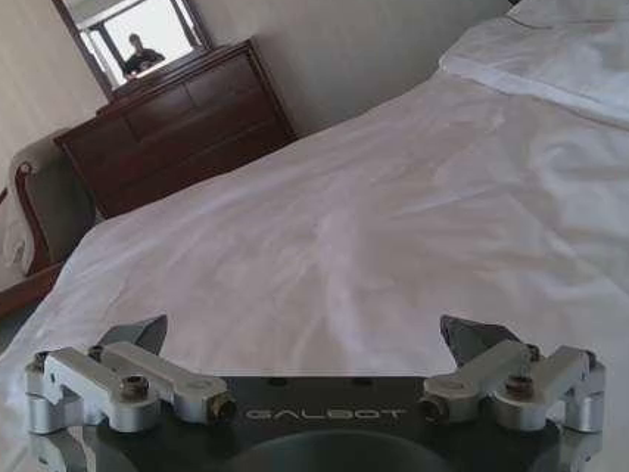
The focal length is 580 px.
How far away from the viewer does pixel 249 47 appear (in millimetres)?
2836

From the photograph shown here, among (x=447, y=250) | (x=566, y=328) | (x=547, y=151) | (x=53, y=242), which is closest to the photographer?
(x=566, y=328)

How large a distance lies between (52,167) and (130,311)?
2.33m

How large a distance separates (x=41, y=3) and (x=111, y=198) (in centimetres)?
120.8

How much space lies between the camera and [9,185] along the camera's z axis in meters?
2.76

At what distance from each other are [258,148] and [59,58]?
1.34 metres

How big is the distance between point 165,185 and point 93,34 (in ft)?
3.27

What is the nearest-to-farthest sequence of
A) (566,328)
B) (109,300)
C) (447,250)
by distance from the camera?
(566,328) → (447,250) → (109,300)

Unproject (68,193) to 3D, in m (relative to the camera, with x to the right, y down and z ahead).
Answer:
(-1.385, -0.235, 3.152)

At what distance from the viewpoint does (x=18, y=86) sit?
128.50 inches

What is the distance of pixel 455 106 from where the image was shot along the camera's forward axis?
3.768 ft

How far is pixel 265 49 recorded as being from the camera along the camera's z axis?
3280mm

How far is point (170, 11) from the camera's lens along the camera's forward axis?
314.3cm

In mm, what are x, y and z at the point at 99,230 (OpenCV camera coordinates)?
(-600, -14, 1575)

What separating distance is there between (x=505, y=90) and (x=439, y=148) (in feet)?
0.85

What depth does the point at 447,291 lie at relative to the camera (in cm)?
61.0

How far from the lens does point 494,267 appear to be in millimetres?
612

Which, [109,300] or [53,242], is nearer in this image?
[109,300]

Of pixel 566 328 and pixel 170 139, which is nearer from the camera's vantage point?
pixel 566 328

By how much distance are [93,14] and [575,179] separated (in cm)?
312.5

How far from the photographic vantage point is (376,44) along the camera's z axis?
331.3cm

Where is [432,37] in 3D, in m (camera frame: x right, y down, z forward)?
(0.681, -1.152, 3.317)

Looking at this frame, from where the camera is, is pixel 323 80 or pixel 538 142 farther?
pixel 323 80
